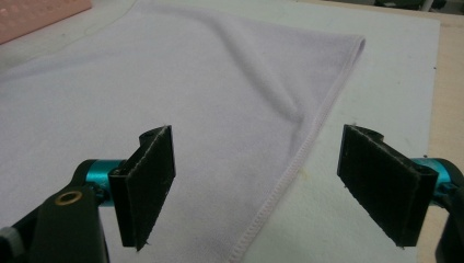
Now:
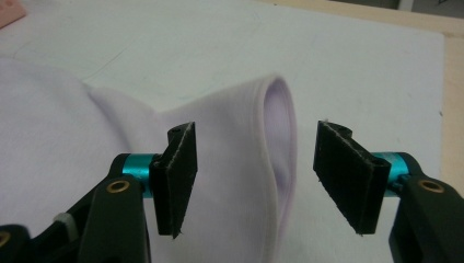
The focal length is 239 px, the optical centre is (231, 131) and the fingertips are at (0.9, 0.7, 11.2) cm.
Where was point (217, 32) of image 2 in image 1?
[249, 17]
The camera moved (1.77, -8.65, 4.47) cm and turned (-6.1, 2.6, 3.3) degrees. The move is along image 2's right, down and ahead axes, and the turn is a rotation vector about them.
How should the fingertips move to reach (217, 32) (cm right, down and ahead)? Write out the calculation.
Same point in image 1: (249, 17)
Lens distortion: small
With the camera's turn undone = (249, 17) rotated by (6.1, -2.6, -3.3) degrees = (231, -16)
Shift in y = -16 − 32 = -48 px
Pixels from centre = -16 − 131 = -147 px
Depth = (focal length × move down − pixels from centre × move ahead) / shift = (239 × (-8.65) − (-147) × 4.47) / (-48) = (-2067.35 − (-657.09)) / (-48) = -1410.26 / (-48) = 29.4 cm
Right of the camera = (x − centre x) × depth / focal length = (217 − 231) × 29.4 / 239 = -1.7 cm
Down from the camera = (y − centre y) × depth / focal length = (32 − 131) × 29.4 / 239 = -12.2 cm
Offset = (right, down, depth) − fingertips = (-1.7, -12.2, 29.4) − (0.9, 0.7, 11.2) = (-2.6, -12.9, 18.2) cm
Between the fingers? no
